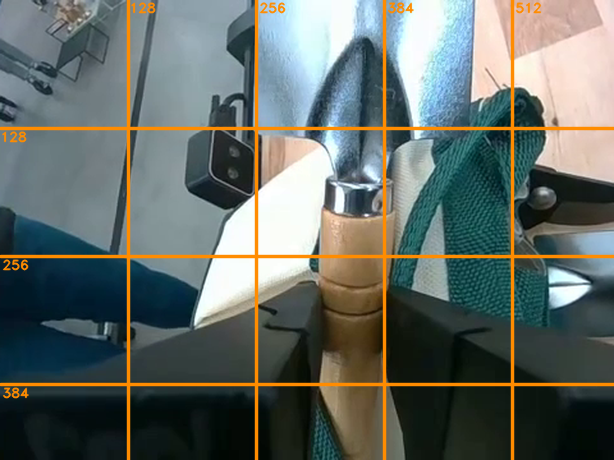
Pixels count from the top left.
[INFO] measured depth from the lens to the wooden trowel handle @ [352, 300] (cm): 9.3
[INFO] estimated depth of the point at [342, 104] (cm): 9.3
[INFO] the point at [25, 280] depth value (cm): 67.2
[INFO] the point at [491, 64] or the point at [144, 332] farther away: point at [144, 332]
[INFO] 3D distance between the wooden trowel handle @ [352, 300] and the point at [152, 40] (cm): 269.8
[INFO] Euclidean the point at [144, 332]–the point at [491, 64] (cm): 153.1
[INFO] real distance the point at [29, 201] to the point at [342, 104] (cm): 303.1
